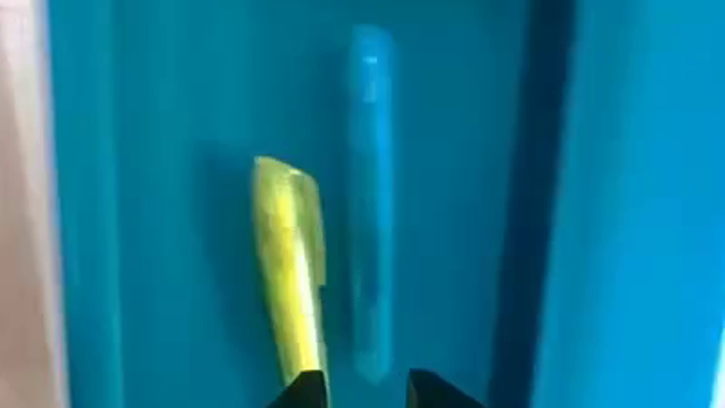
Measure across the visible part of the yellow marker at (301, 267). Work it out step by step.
True size ~ 1.6 cm
Edge pixels: (263, 270), (325, 266)
Size in the image = sqrt((325 - 263)**2 + (270 - 266)**2) = 62 px
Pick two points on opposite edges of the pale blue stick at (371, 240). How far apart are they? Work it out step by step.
True size ~ 9.6 cm
Edge pixels: (371, 26), (371, 381)
Size in the image = 381 - 26 = 355 px
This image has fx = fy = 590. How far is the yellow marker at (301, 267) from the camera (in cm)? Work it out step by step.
Depth = focal length * true size / size in the image = 590 * 1.6 / 62 = 15.2 cm
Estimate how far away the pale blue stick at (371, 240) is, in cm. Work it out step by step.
Depth = focal length * true size / size in the image = 590 * 9.6 / 355 = 16.0 cm
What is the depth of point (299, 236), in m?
0.14
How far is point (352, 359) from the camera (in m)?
0.17
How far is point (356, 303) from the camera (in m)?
0.17
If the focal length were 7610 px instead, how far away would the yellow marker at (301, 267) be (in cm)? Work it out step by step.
Depth = focal length * true size / size in the image = 7610 * 1.6 / 62 = 196.4 cm
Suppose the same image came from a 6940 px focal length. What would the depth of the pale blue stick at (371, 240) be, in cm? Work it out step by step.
Depth = focal length * true size / size in the image = 6940 * 9.6 / 355 = 187.7 cm
